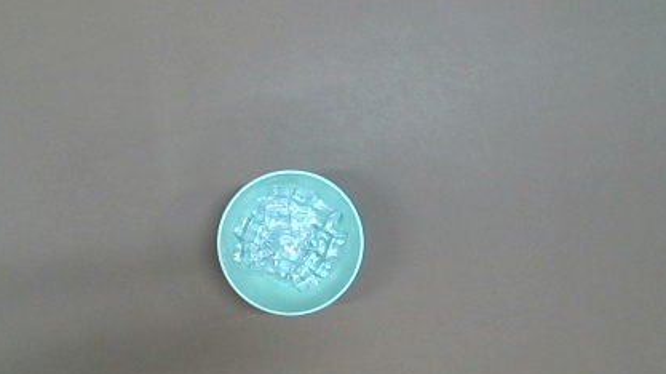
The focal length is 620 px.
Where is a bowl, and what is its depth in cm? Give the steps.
Location: (339, 282)
Endpoints: (216, 242), (364, 242)
Apparent span = 364 - 216 = 148 px
Real span ~ 13.8 cm
Distance = focal length * real span / apparent span = 620 * 13.8 / 148 = 57.8 cm
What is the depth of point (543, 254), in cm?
62.8
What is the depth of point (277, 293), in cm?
59.7
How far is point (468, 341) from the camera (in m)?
0.634
